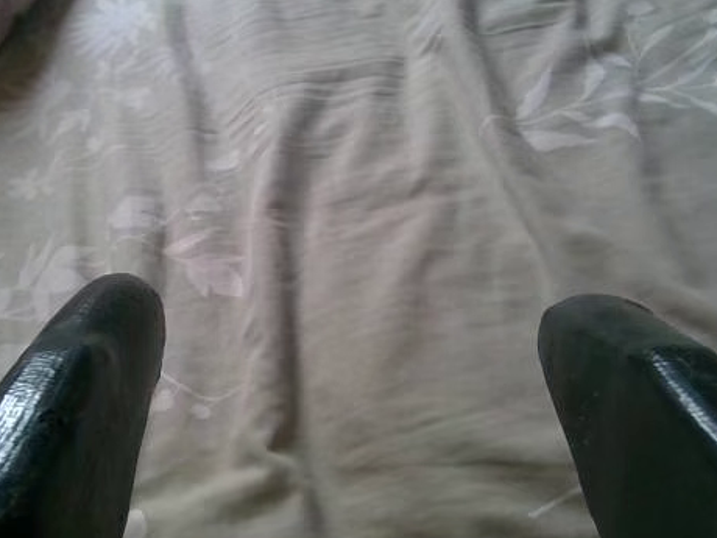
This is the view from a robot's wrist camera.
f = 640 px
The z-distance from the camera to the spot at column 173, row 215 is 37.8 centimeters.
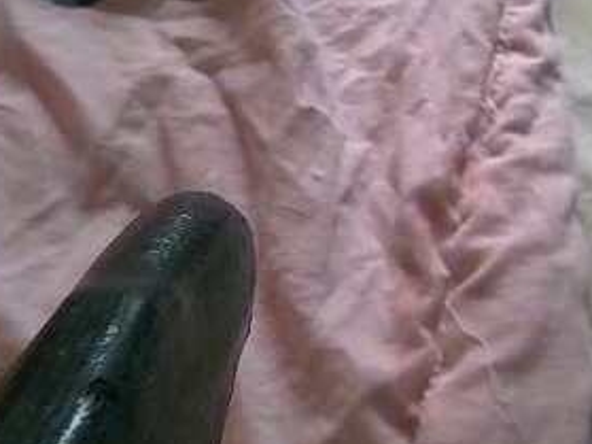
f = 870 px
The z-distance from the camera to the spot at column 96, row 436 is 6.4 centimeters.
